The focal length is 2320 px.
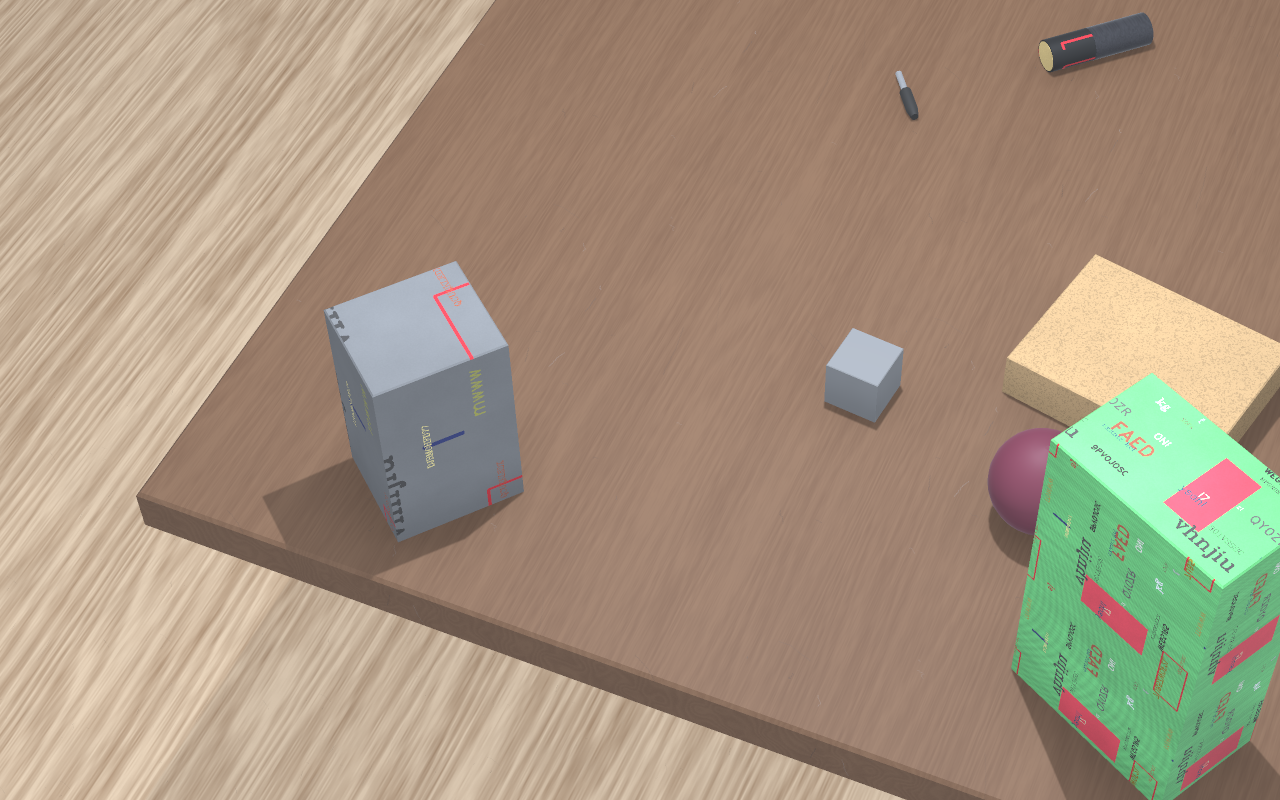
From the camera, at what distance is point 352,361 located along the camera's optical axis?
1.157m

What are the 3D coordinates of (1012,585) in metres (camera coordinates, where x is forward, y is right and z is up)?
(1.206, 0.194, -0.097)

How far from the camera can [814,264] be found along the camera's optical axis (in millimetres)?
1357

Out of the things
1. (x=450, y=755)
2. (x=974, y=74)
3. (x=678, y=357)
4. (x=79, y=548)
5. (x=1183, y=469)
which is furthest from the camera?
(x=79, y=548)

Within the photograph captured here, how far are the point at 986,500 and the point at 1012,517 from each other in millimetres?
43

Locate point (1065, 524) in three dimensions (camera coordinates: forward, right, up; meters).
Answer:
(1.057, 0.194, -0.057)

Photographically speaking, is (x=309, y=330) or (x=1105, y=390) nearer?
(x=1105, y=390)

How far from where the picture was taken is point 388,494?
1205mm

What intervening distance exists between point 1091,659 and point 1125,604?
0.060 m

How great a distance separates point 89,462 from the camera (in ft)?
7.433

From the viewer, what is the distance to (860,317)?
4.360 ft

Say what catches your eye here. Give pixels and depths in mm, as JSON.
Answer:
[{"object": "block", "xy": [863, 375], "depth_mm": 1259}, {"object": "box", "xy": [1153, 588], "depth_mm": 1022}]

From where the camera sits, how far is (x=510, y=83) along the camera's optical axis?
1.464 meters

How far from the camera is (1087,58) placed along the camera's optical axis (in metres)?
1.451

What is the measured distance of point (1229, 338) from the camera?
1.271 m

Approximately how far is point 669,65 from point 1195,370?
0.405 m

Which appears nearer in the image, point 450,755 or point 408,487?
point 408,487

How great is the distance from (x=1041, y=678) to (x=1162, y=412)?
0.177 m
